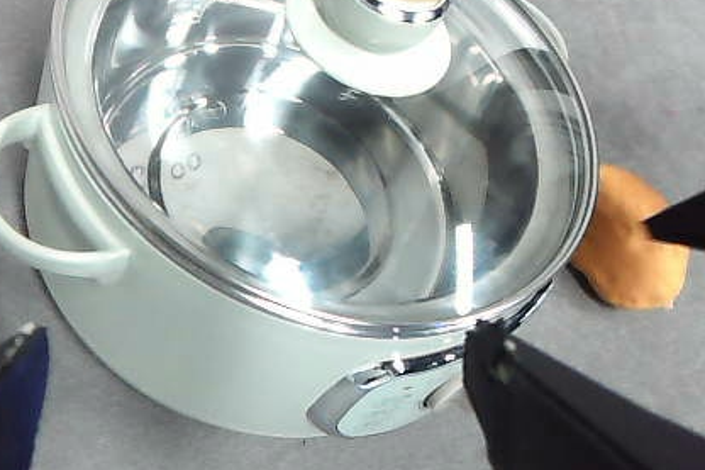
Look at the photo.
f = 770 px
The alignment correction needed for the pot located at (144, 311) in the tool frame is 43 millimeters to the left and 73 millimeters down.
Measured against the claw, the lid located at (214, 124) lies left.
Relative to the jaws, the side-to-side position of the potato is 215 millimeters to the right.
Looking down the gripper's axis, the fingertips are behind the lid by 309 millimeters.
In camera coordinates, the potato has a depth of 450 millimeters.
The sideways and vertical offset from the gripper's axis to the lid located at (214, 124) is 25 millimeters to the left and 45 millimeters down.
